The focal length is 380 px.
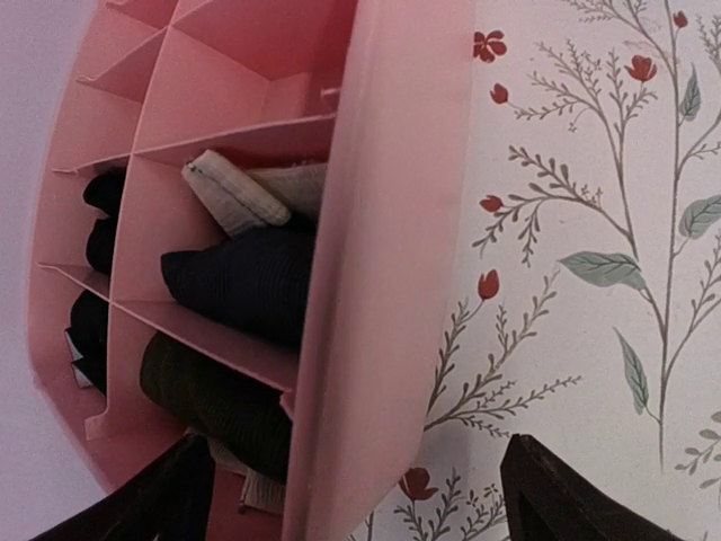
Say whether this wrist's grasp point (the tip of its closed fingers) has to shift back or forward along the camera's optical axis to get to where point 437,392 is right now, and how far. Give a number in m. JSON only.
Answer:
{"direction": "forward", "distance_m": 0.037}

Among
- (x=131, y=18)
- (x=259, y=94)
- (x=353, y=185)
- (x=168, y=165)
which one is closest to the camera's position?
(x=353, y=185)

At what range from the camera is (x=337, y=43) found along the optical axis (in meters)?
0.143

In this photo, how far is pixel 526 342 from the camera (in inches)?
4.54

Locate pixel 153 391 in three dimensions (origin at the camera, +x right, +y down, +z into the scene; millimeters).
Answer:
(-79, 49, 130)

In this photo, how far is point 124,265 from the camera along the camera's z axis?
13.2 centimetres

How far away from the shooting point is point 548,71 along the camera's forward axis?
0.115 metres

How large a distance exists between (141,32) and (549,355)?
29.3cm

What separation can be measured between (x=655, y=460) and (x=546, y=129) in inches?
4.62

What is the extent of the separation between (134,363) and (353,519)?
4.18 inches

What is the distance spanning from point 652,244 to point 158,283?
181mm

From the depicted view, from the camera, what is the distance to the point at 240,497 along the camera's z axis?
0.111m

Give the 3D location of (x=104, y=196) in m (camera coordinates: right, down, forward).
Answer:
(-0.136, -0.037, 0.173)

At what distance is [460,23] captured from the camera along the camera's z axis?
109mm

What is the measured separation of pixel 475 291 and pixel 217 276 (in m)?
0.088

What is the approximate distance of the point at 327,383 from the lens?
60 mm

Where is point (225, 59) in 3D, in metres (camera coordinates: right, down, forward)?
(-0.060, -0.094, 0.151)

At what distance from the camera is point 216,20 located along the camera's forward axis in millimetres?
128

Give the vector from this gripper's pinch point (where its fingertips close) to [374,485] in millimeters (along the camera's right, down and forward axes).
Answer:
(4, 8, 0)

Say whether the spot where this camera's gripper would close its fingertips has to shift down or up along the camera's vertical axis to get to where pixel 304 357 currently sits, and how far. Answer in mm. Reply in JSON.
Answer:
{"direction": "up", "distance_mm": 37}

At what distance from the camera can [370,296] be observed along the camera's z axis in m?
0.070

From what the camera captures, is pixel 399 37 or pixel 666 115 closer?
pixel 399 37

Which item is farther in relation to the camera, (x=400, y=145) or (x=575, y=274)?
(x=575, y=274)

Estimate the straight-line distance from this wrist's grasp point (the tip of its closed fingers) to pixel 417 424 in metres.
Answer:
0.034

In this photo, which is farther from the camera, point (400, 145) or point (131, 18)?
point (131, 18)

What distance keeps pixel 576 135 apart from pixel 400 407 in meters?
0.103

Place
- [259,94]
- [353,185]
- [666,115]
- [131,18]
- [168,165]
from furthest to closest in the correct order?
[131,18]
[259,94]
[168,165]
[666,115]
[353,185]
